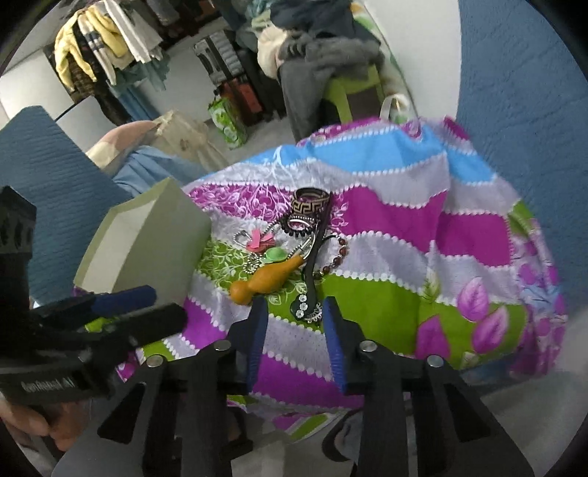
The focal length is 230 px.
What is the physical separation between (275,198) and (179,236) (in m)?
0.142

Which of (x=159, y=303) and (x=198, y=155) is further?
(x=198, y=155)

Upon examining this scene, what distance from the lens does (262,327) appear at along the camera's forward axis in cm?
9.8

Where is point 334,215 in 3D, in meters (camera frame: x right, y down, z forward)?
(0.051, -0.036, 0.271)

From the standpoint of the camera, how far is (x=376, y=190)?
26.3 cm

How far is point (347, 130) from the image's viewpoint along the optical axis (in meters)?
0.330

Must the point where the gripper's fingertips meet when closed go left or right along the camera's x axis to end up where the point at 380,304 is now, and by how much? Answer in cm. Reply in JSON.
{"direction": "right", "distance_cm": 7.7}

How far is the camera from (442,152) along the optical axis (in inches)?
7.85

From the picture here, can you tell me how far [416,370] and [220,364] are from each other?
69 millimetres

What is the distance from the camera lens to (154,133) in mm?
551

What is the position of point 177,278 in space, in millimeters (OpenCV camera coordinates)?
(-146, 43, 260)

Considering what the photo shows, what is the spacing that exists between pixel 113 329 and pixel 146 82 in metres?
2.615

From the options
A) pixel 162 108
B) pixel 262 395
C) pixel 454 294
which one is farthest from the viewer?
pixel 162 108

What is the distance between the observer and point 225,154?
1.396m

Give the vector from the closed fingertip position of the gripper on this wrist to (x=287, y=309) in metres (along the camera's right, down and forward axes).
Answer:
(-0.005, 0.028, 0.092)

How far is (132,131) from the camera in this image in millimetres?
467

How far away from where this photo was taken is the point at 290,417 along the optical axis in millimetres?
452

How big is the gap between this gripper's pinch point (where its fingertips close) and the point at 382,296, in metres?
0.097

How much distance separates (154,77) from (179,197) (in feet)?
5.639

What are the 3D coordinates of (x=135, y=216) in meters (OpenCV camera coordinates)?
(-0.293, -0.053, 0.347)

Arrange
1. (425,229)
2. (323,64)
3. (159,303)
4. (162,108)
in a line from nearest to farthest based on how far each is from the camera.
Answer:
(425,229)
(159,303)
(323,64)
(162,108)

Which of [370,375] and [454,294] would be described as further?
[454,294]

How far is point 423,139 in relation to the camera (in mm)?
226

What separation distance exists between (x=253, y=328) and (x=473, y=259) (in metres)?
0.205

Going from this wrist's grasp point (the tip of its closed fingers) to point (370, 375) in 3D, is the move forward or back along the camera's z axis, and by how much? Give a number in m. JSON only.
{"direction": "back", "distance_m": 0.066}

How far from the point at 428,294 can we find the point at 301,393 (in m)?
0.143

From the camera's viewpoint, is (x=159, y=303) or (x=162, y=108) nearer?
(x=159, y=303)
